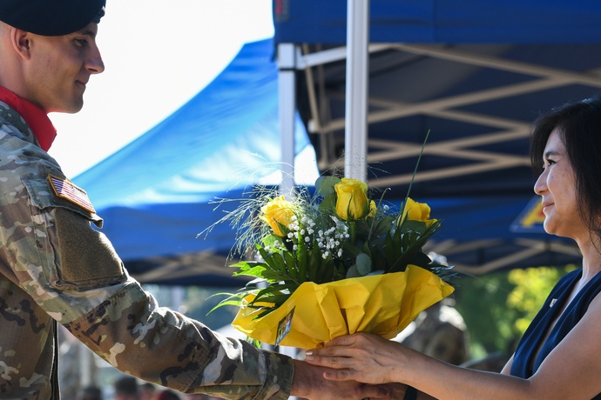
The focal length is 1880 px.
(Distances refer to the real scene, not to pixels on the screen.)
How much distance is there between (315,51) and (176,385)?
499 cm

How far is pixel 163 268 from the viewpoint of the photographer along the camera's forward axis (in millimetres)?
18814

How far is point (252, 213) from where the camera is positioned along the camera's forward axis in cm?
580

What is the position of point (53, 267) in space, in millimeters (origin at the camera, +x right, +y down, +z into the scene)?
(-573, 157, 4355)

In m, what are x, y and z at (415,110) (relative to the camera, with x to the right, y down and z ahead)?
(0.69, -0.53, 11.25)

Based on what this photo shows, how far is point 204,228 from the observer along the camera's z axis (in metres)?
11.0

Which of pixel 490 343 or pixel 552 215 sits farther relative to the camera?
pixel 490 343

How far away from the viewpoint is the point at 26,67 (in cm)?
497

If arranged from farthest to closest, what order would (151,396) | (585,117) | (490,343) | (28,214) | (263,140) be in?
(490,343) > (151,396) > (263,140) > (585,117) > (28,214)

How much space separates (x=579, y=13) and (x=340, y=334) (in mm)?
2241

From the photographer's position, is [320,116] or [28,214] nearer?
[28,214]

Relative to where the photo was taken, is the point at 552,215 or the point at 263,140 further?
the point at 263,140

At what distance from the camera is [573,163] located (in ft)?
17.0

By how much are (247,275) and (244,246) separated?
1.17 ft

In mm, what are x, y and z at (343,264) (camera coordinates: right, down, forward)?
(124, 186, 5401)

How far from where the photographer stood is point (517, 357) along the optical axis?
17.7 feet

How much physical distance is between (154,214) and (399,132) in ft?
6.57

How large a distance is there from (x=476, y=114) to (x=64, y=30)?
291 inches

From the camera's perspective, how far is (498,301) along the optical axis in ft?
185

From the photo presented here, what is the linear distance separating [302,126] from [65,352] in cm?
2192

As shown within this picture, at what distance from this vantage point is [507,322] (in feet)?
188

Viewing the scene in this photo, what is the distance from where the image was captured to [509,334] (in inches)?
2210

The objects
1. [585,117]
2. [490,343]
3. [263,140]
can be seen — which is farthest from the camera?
[490,343]
